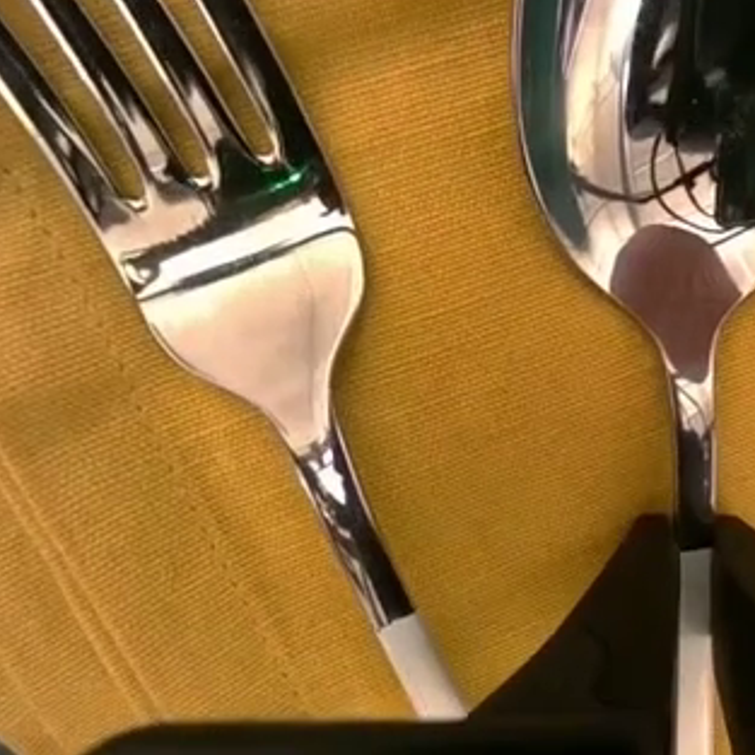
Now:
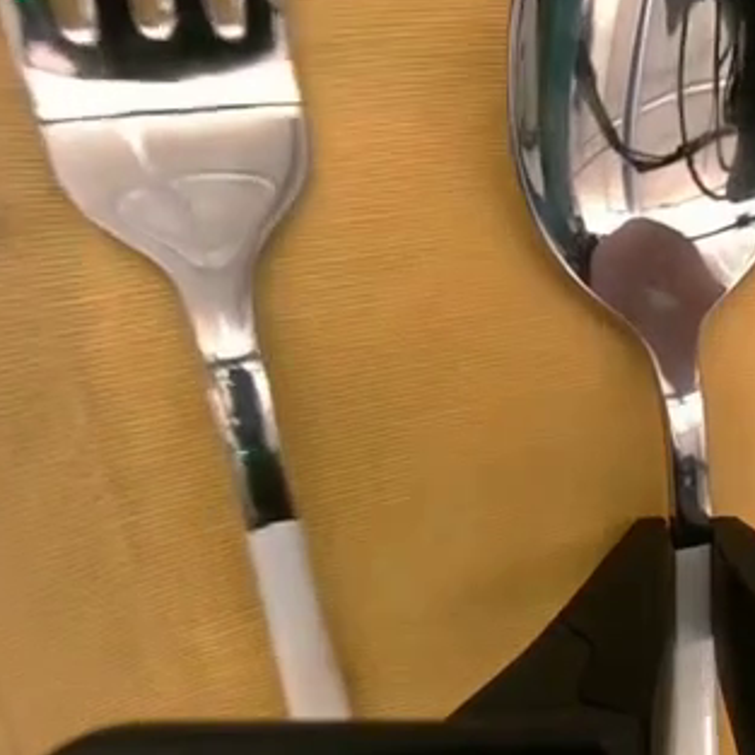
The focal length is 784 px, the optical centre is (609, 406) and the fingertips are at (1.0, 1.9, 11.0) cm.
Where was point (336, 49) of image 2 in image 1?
[373, 153]
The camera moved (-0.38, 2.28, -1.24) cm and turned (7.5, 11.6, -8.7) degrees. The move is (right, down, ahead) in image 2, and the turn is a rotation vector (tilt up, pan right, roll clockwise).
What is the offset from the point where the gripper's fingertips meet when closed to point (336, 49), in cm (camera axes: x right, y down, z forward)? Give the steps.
Match in image 1: (373, 153)
Lens distortion: small
Corrected for the turn = (373, 153) rotated by (-7.5, -11.6, 8.7) degrees = (236, 201)
Shift in y = 201 − 49 = 152 px
Pixels from centre = 201 − 406 = -205 px
Depth = (focal length × move down − pixels from centre × move ahead) ÷ shift = (784 × 2.28 − (-205) × (-1.24)) ÷ 152 = (1787.52 − 254.2) ÷ 152 = 1533.32 ÷ 152 = 10.1 cm
Right of the camera = (x − centre x) × depth ÷ focal length = (336 − 609) × 10.1 ÷ 784 = -3.5 cm
Down from the camera = (y − centre y) × depth ÷ focal length = (49 − 406) × 10.1 ÷ 784 = -4.6 cm
From the fingertips = (right, down, depth) − fingertips = (-3.5, -4.6, 10.1) − (1.0, 1.9, 11.0) = (-4.5, -6.5, -0.9) cm
Is that point where the fingertips would close? no
